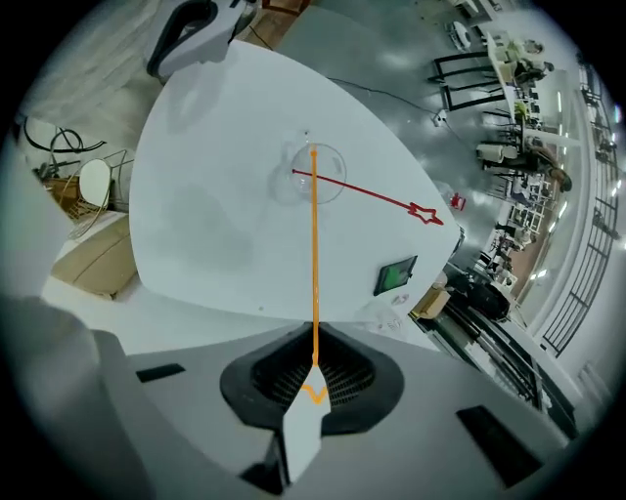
closer to camera (point (276, 203) vs point (408, 168)): point (276, 203)
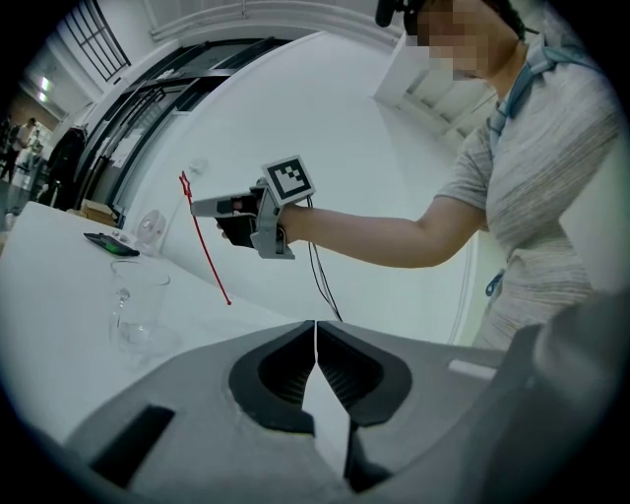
closer to camera (point (439, 294) vs point (183, 317)): point (183, 317)
